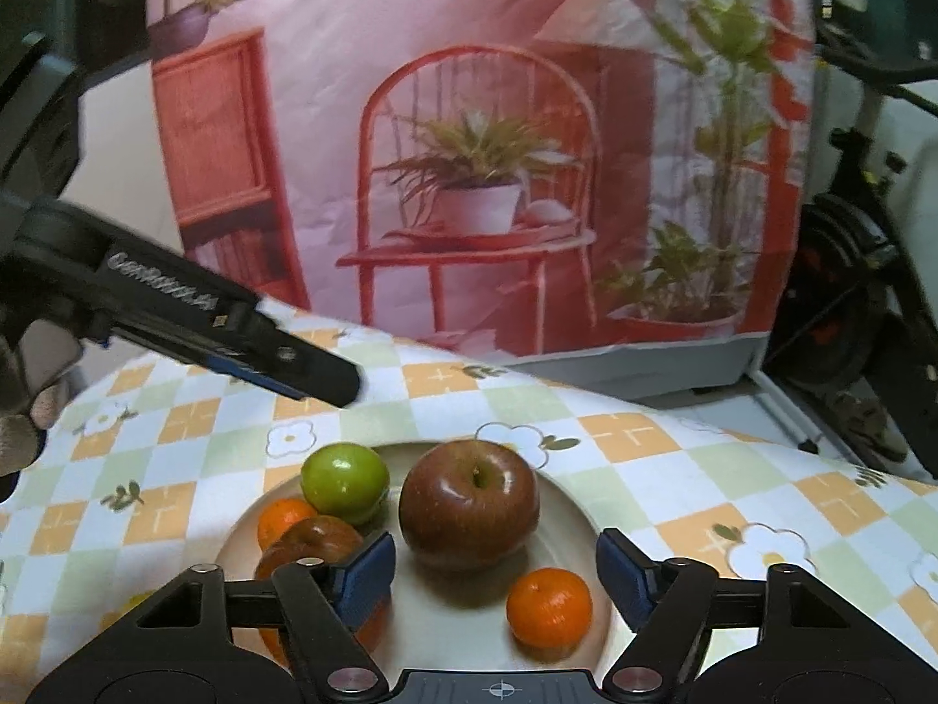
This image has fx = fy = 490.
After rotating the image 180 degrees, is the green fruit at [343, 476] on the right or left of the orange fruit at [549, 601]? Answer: right
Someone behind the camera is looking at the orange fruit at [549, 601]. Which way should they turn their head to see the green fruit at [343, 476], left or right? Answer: left
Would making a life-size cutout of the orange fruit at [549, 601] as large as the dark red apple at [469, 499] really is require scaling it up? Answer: yes
